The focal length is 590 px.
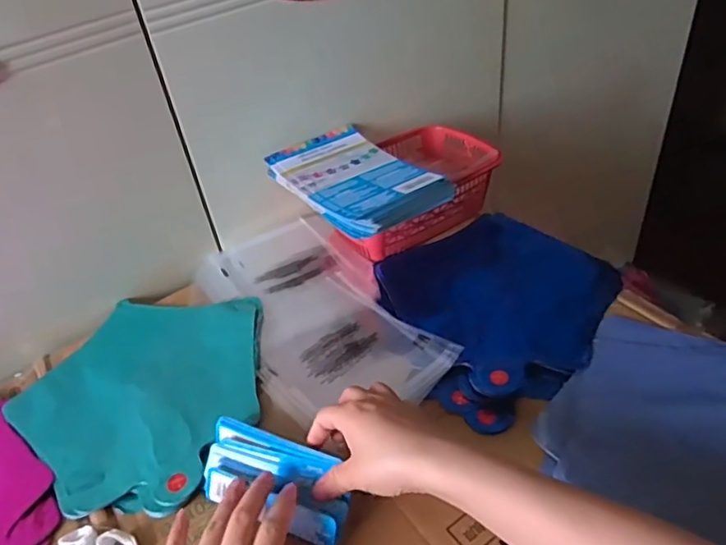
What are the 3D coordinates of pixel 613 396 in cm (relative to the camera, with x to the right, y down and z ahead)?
(21.4, 10.6, 50.3)

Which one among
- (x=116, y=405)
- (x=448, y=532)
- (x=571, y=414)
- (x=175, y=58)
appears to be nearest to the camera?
(x=448, y=532)

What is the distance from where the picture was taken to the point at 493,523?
1.185 ft

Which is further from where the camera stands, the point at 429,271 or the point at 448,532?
the point at 429,271

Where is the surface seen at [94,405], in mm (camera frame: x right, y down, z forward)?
(-253, 126, 553)

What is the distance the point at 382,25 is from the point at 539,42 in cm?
70.6

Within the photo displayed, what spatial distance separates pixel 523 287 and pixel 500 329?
0.07m

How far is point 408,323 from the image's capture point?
590mm

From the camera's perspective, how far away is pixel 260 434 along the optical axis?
0.48m

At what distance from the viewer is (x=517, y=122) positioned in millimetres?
1427

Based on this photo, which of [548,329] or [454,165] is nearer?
[548,329]

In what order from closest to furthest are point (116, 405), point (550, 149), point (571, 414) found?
1. point (571, 414)
2. point (116, 405)
3. point (550, 149)

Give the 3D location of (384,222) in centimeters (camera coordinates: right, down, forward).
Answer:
(2.2, -5.0, 58.2)

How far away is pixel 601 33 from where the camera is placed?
1226 mm

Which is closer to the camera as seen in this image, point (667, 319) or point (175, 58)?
point (667, 319)

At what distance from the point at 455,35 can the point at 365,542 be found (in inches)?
25.40

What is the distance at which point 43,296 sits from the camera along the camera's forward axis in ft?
2.06

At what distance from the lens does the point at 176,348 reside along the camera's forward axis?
0.60 m

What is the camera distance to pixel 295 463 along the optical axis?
45.7 cm

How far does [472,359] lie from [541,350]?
6.4 centimetres

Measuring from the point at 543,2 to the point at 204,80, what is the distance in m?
0.89

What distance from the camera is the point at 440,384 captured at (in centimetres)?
52.9

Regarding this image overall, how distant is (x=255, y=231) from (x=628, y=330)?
44.8cm
